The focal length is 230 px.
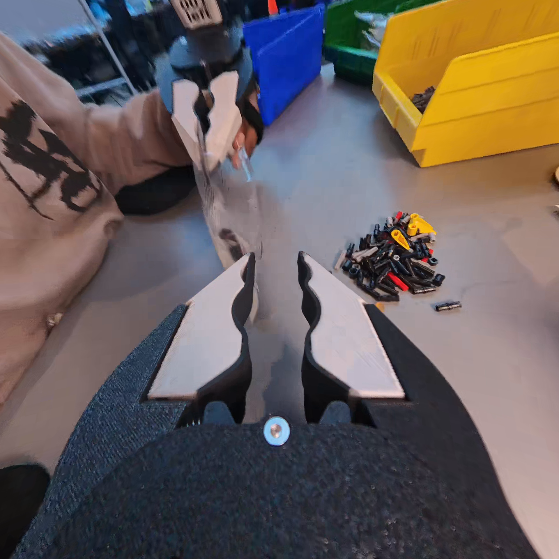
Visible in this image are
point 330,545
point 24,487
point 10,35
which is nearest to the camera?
point 330,545

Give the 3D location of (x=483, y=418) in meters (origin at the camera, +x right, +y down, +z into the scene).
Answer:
(0.119, 0.081, 0.137)

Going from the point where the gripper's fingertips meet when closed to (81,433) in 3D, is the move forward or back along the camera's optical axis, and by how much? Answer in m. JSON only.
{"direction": "back", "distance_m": 0.098}

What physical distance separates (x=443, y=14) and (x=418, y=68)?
5.3 cm

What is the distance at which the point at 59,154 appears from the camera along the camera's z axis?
0.964 ft

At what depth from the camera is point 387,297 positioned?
0.624 ft

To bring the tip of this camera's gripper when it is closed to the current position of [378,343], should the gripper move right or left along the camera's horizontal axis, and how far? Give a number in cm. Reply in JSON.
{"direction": "right", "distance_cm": 3.3}

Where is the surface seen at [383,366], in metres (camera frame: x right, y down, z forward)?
(0.031, 0.026, 0.070)

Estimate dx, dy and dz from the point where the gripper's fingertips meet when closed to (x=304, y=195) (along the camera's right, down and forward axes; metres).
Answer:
(0.033, -0.093, 0.148)

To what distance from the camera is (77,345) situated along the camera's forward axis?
0.784 ft

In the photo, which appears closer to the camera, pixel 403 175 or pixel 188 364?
pixel 188 364

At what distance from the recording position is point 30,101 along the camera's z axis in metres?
0.293

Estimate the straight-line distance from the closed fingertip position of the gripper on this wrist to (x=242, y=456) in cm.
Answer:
11.7

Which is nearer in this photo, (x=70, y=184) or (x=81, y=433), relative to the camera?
(x=81, y=433)

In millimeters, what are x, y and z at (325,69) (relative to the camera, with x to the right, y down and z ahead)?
(111, -511, 571)

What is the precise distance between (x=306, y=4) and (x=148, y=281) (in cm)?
272.5

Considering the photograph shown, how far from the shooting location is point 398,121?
0.281 metres

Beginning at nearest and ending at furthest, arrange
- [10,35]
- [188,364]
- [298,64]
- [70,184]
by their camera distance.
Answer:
[188,364]
[70,184]
[298,64]
[10,35]

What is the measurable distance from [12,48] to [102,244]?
0.836ft

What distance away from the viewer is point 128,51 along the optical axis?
8.618 feet

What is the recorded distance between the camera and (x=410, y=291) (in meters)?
0.193

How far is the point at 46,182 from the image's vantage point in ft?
0.905

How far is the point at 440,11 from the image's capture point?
12.00 inches

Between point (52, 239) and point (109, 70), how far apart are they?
148.19 inches

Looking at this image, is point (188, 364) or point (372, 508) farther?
point (188, 364)

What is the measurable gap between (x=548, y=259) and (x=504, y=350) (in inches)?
3.64

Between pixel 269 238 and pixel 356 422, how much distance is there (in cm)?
22.3
